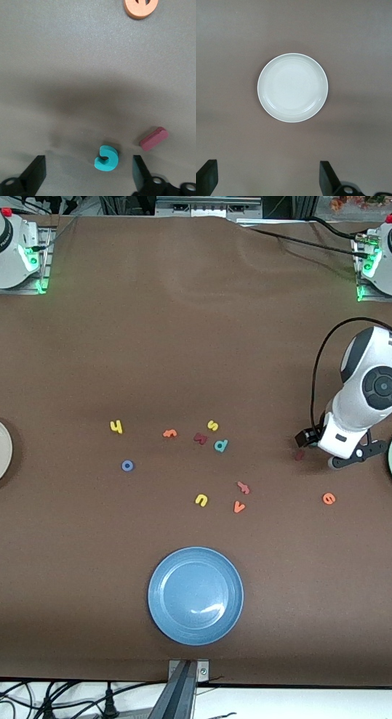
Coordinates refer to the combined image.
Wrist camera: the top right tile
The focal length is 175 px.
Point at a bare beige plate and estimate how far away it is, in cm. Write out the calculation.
Position in the image: (293, 87)
Opposite edges: (256, 87), (328, 87)
Size in the image = 328 - 256 = 72 px
Physical size ≈ 20.0 cm
Distance = focal length · physical size / size in the image = 175 · 20.0 / 72 = 48.6 cm
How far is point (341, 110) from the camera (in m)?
0.528
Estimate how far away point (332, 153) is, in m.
0.568
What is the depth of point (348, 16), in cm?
45.7
